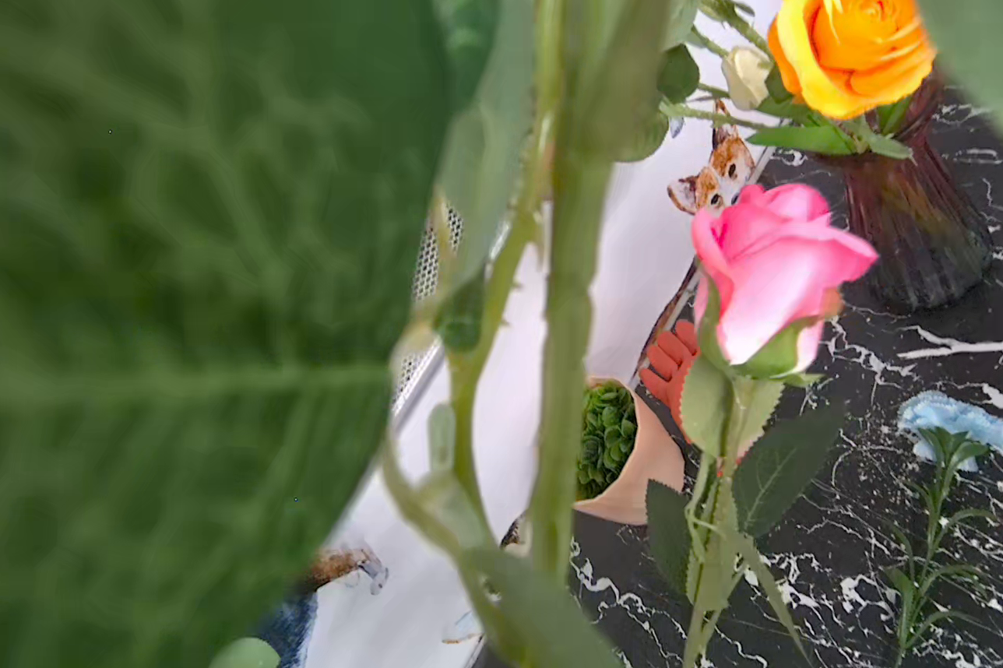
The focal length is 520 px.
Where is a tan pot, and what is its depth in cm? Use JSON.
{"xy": [652, 462], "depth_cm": 51.9}
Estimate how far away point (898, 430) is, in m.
0.464
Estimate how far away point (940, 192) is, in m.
0.411
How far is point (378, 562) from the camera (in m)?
0.587
